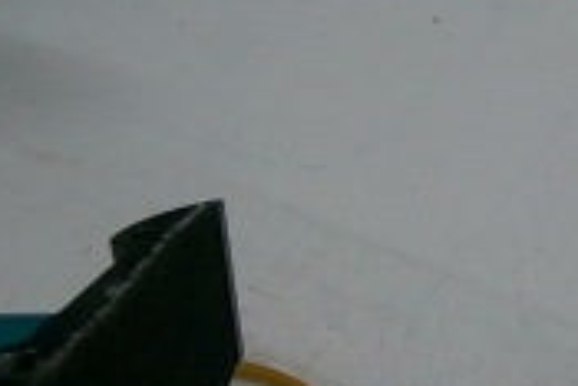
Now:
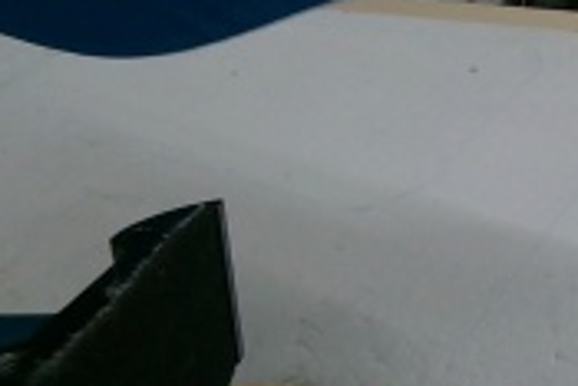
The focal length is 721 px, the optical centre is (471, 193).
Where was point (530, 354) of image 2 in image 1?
[492, 319]
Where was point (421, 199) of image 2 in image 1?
[379, 156]
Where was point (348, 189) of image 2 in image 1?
[302, 147]
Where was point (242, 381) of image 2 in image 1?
hidden
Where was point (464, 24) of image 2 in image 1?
out of view
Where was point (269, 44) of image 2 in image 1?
out of view
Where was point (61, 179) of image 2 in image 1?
out of view
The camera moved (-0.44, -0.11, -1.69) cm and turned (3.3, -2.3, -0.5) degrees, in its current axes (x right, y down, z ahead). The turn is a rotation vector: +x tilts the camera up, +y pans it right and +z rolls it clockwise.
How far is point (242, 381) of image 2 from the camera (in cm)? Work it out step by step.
In image 1: hidden, so can't triangulate
Depth: about 25.7 cm
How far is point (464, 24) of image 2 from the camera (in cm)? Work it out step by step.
In image 1: out of view, so can't triangulate
Depth: about 49.5 cm
